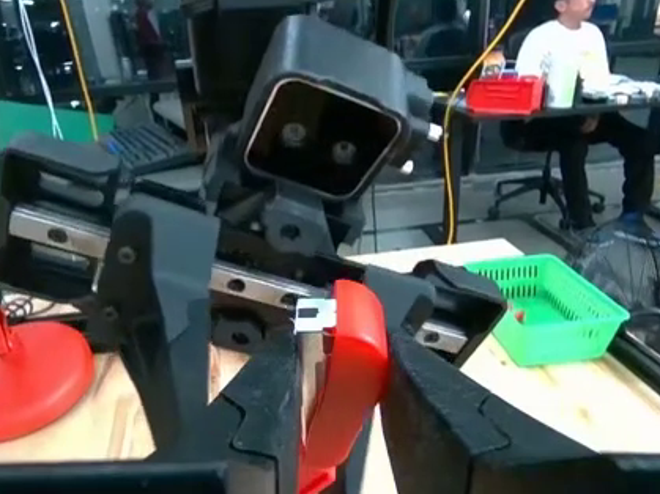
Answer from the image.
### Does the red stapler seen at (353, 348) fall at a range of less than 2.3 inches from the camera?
No

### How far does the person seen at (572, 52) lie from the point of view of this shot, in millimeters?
2316 millimeters

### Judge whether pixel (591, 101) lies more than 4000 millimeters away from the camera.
No

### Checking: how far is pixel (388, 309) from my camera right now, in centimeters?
17.1 centimeters

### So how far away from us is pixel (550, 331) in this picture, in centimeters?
50.9 centimeters

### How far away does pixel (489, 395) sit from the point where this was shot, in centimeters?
7.5 centimeters

